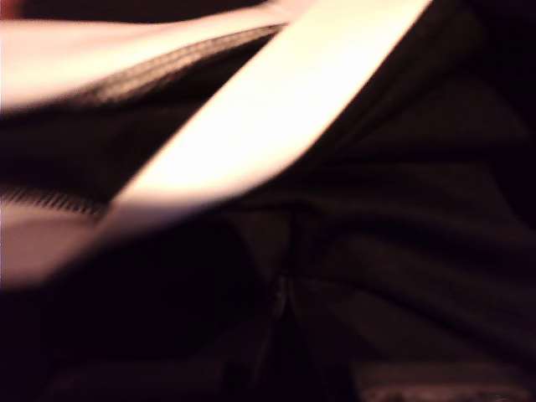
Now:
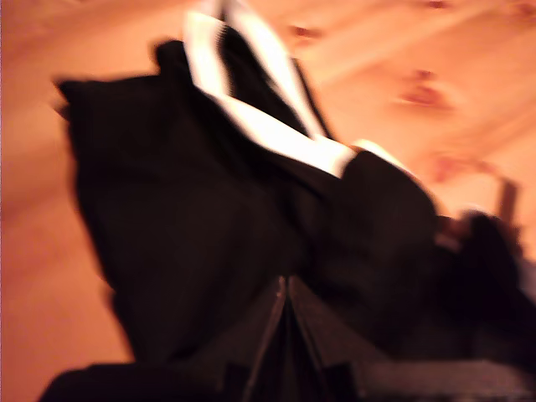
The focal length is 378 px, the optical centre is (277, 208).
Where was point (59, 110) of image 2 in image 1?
out of view
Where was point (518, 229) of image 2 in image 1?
out of view
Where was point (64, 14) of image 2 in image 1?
out of view
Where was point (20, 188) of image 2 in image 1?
out of view
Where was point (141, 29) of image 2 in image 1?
out of view
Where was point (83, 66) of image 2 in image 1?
out of view
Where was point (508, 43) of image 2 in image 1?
out of view
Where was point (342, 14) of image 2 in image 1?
out of view
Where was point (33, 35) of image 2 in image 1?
out of view
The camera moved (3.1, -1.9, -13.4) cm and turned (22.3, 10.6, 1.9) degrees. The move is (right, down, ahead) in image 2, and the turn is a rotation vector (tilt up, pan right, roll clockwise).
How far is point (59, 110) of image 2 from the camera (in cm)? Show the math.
Match in image 1: out of view, so can't triangulate
Depth ~ 30.5 cm
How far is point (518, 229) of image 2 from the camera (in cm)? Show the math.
Match in image 1: out of view, so can't triangulate
Depth ~ 31.7 cm
